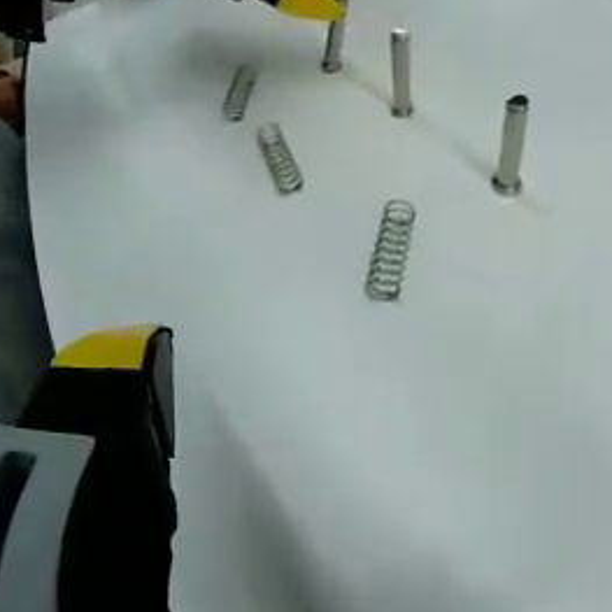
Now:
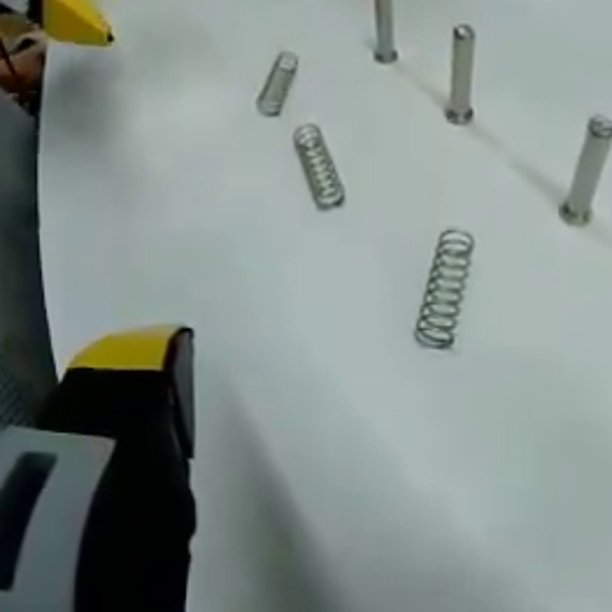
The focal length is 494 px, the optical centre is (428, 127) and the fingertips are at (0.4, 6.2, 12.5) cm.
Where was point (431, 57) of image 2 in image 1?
[378, 62]
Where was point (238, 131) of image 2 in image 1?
[205, 135]
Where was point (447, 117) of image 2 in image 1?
[393, 113]
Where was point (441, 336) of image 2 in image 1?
[388, 289]
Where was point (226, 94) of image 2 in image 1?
[194, 103]
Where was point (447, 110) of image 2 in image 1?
[392, 107]
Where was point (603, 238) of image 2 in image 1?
[535, 208]
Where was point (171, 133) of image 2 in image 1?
[145, 140]
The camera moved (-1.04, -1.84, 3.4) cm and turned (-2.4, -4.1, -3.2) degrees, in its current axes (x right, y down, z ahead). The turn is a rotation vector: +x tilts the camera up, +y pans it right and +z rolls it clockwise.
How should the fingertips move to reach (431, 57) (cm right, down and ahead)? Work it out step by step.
In image 1: (378, 62)
Lens distortion: small
Without the rotation = (378, 62) rotated by (2.4, 4.1, 3.2) degrees = (418, 39)
Disparity in y = 39 - 57 = -18 px
Pixels from centre = 39 - 127 = -88 px
Depth = (focal length * move down - pixels from centre * move ahead) / disparity = (494 * (-1.84) - (-88) * 3.4) / (-18) = (-908.96 - (-299.2)) / (-18) = -609.76 / (-18) = 33.9 cm
Right of the camera = (x - centre x) * depth / focal length = (431 - 428) * 33.9 / 494 = 0.2 cm
Down from the camera = (y - centre y) * depth / focal length = (57 - 127) * 33.9 / 494 = -4.8 cm
Offset = (right, down, depth) - fingertips = (0.2, -4.8, 33.9) - (0.4, 6.2, 12.5) = (-0.2, -11.0, 21.4) cm
If I closed now, would that point be between the fingertips? no
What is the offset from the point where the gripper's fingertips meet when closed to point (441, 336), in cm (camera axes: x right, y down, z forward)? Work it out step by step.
In image 1: (388, 289)
Lens distortion: large, but it mostly cancels out here
Without the rotation = (388, 289) rotated by (2.4, 4.1, 3.2) degrees = (415, 264)
Disparity in y = 264 - 336 = -72 px
Pixels from centre = 264 - 127 = 137 px
Depth = (focal length * move down - pixels from centre * move ahead) / disparity = (494 * (-1.84) - 137 * 3.4) / (-72) = (-908.96 - 465.8) / (-72) = -1374.76 / (-72) = 19.1 cm
Right of the camera: about 0.5 cm
Down from the camera: about 8.7 cm
Offset = (right, down, depth) - fingertips = (0.5, 8.7, 19.1) - (0.4, 6.2, 12.5) = (0.1, 2.5, 6.6) cm
If I closed now, would that point be between the fingertips? no
